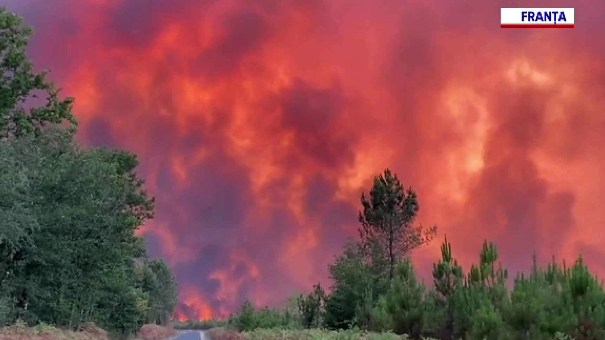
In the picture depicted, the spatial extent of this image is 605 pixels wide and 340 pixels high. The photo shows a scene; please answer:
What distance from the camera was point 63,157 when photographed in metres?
44.7

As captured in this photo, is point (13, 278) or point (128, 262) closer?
point (13, 278)

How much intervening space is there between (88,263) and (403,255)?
2597cm

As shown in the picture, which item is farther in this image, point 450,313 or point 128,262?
point 128,262

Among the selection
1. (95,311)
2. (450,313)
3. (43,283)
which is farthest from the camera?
(95,311)

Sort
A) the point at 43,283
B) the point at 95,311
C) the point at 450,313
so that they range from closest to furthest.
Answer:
the point at 450,313 < the point at 43,283 < the point at 95,311

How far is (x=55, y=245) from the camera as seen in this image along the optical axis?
142 ft

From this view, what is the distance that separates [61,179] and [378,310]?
92.0 feet

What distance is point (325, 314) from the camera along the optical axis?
1737 inches

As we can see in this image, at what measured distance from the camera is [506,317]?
19322mm

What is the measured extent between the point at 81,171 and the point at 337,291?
21.1m

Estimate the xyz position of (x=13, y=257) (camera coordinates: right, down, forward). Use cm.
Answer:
(-1996, 608, 4113)

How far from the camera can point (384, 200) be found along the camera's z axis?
48.6m

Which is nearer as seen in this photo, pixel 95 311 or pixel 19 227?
pixel 19 227

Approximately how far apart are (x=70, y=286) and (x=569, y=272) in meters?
42.9

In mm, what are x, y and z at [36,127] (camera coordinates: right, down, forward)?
(-12255, -1938, 27418)

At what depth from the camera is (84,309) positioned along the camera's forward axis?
58408 mm

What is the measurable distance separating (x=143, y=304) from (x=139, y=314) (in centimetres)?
217

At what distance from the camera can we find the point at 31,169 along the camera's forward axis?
38.7 metres

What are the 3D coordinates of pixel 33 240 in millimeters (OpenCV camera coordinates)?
(-19240, 5043, 42604)

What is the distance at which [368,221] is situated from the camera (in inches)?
1943

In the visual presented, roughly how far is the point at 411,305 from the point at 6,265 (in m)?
28.3

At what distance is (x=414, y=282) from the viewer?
88.6 ft
